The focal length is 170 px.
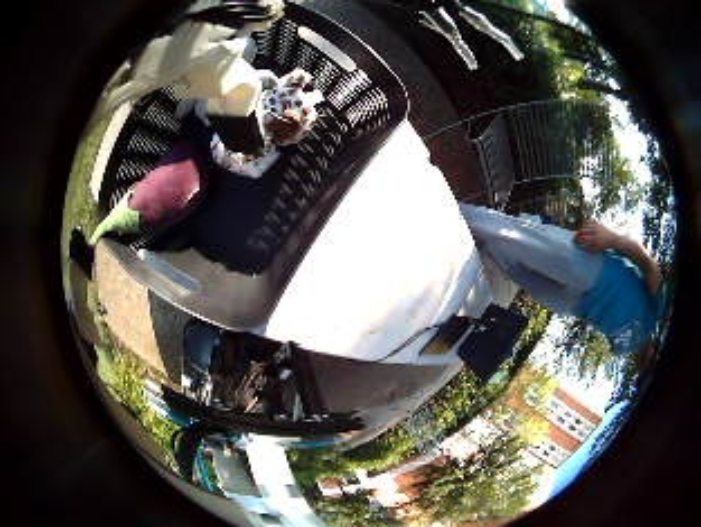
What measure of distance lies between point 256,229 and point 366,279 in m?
0.258

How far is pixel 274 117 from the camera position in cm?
14.1

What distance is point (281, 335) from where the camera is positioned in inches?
15.29

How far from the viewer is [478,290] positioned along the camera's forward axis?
0.729m

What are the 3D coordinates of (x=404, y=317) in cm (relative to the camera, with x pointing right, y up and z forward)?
(17.2, -17.9, 53.0)

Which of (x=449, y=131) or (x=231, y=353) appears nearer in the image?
(x=231, y=353)

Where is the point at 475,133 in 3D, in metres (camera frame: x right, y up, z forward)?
(0.730, 0.748, 0.636)

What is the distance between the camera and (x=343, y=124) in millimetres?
237

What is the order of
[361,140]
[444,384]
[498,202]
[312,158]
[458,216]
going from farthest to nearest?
[444,384] > [498,202] > [458,216] > [312,158] > [361,140]

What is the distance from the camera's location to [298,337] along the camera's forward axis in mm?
411

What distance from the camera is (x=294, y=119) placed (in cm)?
14.3

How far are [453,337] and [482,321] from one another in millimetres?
246

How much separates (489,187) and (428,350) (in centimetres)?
81.4

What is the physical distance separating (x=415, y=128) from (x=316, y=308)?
1055 mm

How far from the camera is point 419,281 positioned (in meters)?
0.487

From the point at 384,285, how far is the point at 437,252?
0.666ft

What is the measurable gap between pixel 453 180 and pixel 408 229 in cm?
102.8

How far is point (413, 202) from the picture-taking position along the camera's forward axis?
0.370 metres

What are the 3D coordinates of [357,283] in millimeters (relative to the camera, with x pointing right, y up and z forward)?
(15, -48, 399)

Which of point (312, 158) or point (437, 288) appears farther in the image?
point (437, 288)

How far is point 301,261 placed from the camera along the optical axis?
0.557 feet

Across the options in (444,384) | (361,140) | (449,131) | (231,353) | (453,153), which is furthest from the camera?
(444,384)

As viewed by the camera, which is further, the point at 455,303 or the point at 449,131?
the point at 449,131
